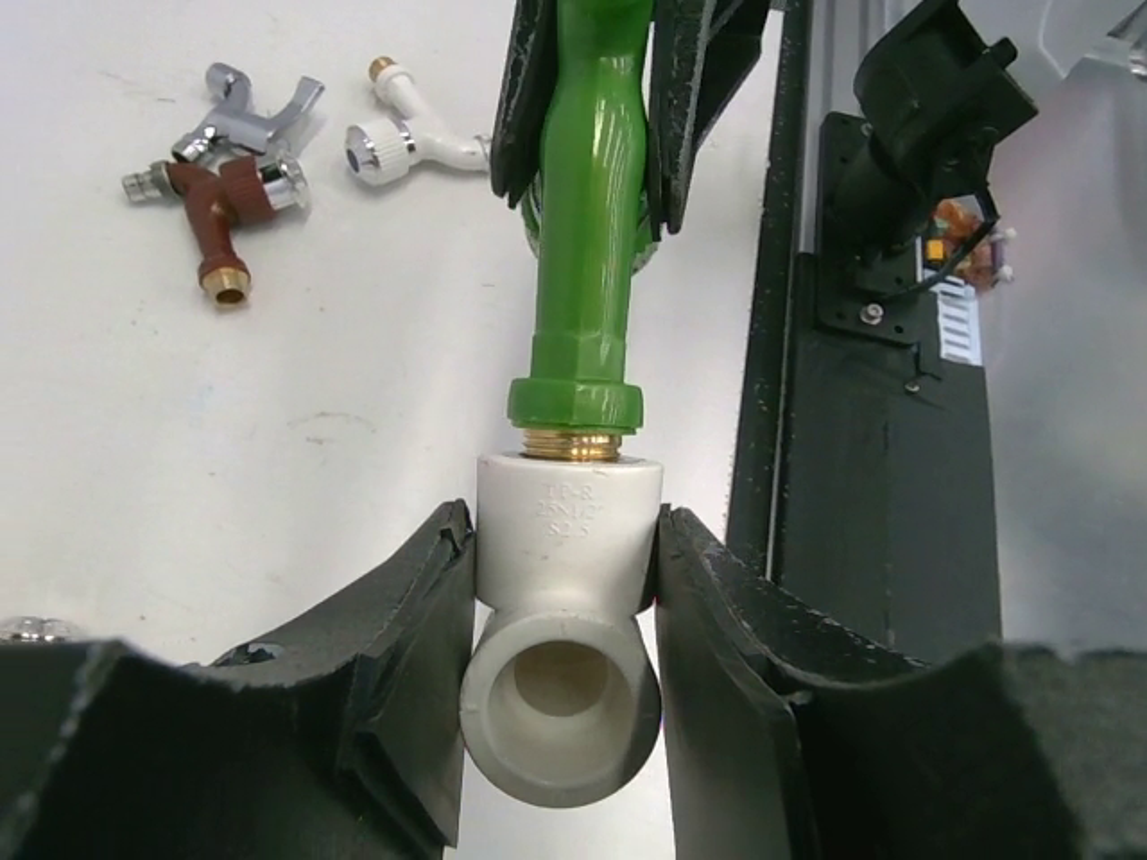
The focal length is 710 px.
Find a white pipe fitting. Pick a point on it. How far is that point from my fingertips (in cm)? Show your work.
Where the fingertips would meet: pixel (569, 522), depth ≈ 14.9 cm
White pipe fitting: pixel (560, 685), depth ≈ 12.7 cm
Ahead = object depth − fingertip depth = 12.7 − 14.9 = -2.2 cm
Right of the fingertips ≈ -0.1 cm
Down from the fingertips ≈ 2.7 cm
Total distance = √(ahead² + right² + down²) = √((-2.2)² + (-0.1)² + 2.7²) = 3.5 cm
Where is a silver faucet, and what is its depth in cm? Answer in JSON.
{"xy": [233, 126], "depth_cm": 43.7}
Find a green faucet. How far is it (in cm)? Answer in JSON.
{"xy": [592, 232], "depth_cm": 13.6}
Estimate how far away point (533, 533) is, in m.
0.128
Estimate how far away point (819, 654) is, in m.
0.072
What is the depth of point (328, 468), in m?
0.380
